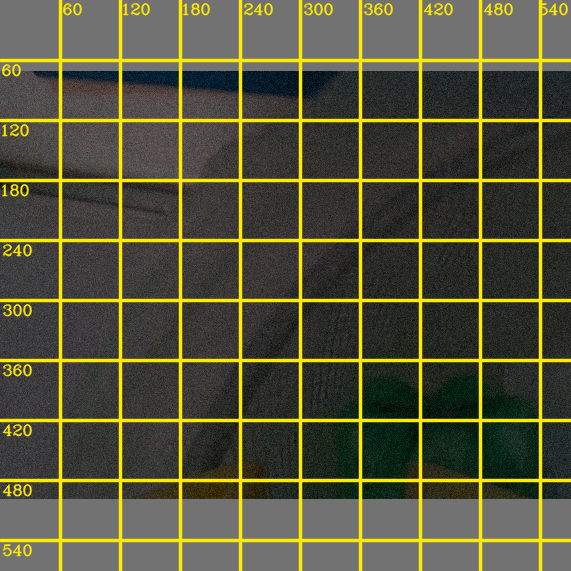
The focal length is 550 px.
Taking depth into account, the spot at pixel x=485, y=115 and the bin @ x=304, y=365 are 67 millimetres apart.
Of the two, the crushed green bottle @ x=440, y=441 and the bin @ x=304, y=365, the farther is the crushed green bottle.
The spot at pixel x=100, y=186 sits 565 millimetres from the camera.
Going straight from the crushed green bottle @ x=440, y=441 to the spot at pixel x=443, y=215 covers 65 millimetres.
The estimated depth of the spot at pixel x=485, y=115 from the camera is 114 millimetres.
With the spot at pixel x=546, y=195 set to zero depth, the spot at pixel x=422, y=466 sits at -47 millimetres.
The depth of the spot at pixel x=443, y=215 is 121 millimetres.
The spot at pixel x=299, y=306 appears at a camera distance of 112 millimetres.
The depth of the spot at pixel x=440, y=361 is 163 millimetres.
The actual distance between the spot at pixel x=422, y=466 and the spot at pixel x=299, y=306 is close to 41 millimetres.
